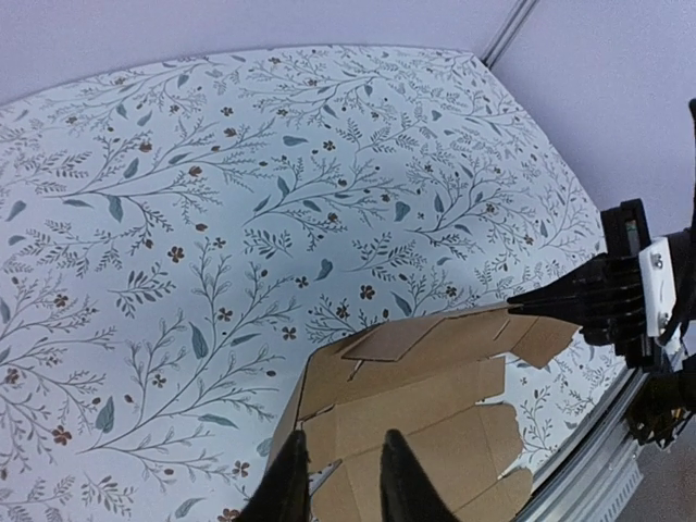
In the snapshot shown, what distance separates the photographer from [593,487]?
34.3 centimetres

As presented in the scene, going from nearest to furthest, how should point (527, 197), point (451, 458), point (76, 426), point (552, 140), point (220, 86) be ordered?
1. point (76, 426)
2. point (451, 458)
3. point (220, 86)
4. point (527, 197)
5. point (552, 140)

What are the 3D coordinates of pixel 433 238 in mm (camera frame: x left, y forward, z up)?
(-108, 443, 20)

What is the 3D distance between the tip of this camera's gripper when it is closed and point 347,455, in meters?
0.235

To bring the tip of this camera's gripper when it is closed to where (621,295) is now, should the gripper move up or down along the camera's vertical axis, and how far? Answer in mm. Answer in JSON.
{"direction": "up", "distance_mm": 37}

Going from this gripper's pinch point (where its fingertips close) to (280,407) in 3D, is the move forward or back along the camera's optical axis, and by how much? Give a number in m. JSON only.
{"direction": "forward", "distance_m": 0.215}

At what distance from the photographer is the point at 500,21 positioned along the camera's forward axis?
0.681m

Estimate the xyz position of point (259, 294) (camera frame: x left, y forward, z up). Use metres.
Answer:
(0.082, 0.349, -0.037)

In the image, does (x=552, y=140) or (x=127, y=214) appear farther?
(x=552, y=140)

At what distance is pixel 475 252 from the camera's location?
17.88 inches

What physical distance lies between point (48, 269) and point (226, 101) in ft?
1.004

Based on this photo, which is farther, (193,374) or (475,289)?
(475,289)

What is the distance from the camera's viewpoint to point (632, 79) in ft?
1.653

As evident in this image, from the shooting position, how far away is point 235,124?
43.7cm

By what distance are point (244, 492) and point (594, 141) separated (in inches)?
32.41

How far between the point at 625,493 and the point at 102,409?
655 mm

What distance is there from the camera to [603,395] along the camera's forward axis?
16.40 inches

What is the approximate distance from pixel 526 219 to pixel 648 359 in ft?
1.288

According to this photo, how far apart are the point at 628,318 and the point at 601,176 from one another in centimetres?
69.4

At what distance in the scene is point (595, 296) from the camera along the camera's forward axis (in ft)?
0.400

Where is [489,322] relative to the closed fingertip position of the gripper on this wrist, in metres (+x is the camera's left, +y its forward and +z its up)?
(-0.115, 0.182, 0.000)

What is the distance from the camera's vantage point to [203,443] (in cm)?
27.3

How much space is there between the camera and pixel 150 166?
376mm

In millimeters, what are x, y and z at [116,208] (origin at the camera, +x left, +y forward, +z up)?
(242, 342, 50)

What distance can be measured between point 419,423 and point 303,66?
519 millimetres

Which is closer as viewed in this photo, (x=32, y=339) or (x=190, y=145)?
(x=32, y=339)

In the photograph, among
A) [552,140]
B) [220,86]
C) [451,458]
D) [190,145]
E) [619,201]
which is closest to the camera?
[451,458]
